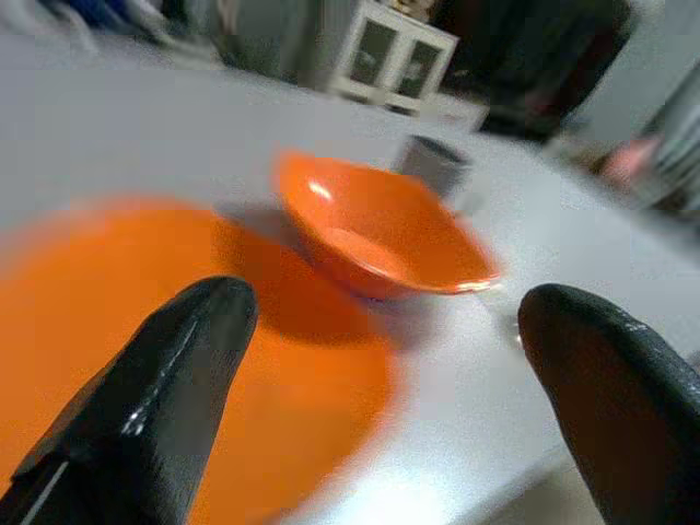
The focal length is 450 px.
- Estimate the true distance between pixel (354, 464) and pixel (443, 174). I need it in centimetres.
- approx 34.9 centimetres
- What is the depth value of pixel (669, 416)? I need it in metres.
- Approximately 0.060 metres.
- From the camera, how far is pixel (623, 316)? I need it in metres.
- It's roughly 0.076 metres from the lens.
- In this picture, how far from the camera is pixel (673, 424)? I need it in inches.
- 2.3 inches or so.
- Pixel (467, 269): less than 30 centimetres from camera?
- no
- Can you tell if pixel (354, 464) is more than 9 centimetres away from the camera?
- yes
